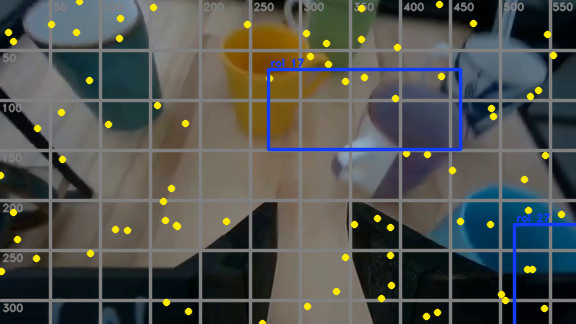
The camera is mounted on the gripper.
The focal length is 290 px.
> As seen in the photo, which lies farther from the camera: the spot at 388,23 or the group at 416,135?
the spot at 388,23
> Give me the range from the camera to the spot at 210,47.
444 mm
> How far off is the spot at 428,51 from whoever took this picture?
492 mm
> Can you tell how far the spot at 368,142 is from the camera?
248 mm
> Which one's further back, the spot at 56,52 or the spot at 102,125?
the spot at 102,125
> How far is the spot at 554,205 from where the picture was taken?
339 mm
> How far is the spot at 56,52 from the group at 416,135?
336 mm
